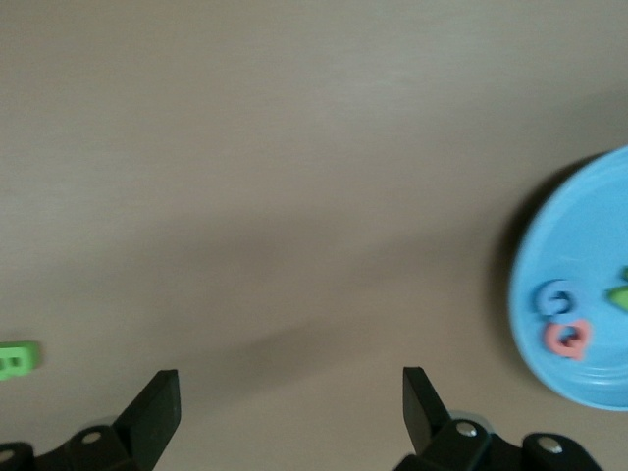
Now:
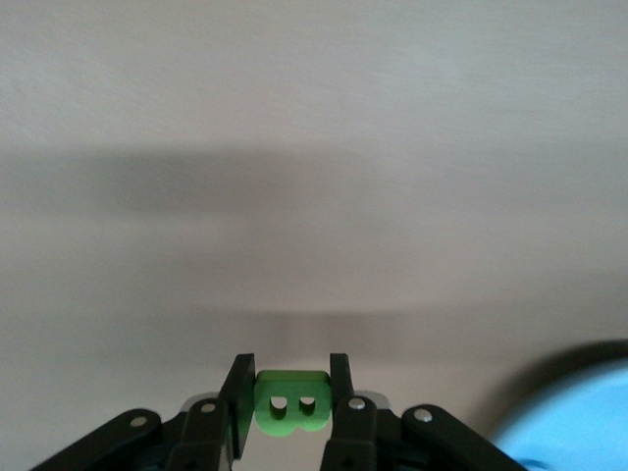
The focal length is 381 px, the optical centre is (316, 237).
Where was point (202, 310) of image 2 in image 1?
[257, 241]
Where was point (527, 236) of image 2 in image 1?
[469, 106]
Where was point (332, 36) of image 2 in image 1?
[283, 15]
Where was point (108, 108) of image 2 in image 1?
[150, 116]
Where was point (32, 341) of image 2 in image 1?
[143, 309]
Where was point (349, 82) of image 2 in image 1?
[306, 41]
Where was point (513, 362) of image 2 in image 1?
[498, 205]
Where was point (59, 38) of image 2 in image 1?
[106, 80]
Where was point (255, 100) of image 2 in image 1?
[247, 75]
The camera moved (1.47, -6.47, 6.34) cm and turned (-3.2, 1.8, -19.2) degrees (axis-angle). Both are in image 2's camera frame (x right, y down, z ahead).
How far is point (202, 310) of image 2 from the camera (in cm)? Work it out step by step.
In image 1: (257, 241)
Lens distortion: small
Without the rotation = (257, 241) rotated by (3.2, -1.8, 19.2) degrees = (250, 198)
Parallax in y = 198 − 310 = -112 px
Pixels from centre = 198 − 237 = -39 px
Depth = (focal length × move down − pixels from centre × move ahead) / parallax = (381 × (-6.47) − (-39) × 6.34) / (-112) = (-2465.07 − (-247.26)) / (-112) = -2217.81 / (-112) = 19.8 cm
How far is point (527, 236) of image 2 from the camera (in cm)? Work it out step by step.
In image 1: (469, 106)
Lens distortion: small
Without the rotation = (469, 106) rotated by (3.2, -1.8, 19.2) degrees = (496, 140)
Parallax in y = 140 − 236 = -96 px
Pixels from centre = 140 − 237 = -97 px
Depth = (focal length × move down − pixels from centre × move ahead) / parallax = (381 × (-6.47) − (-97) × 6.34) / (-96) = (-2465.07 − (-614.98)) / (-96) = -1850.09 / (-96) = 19.3 cm
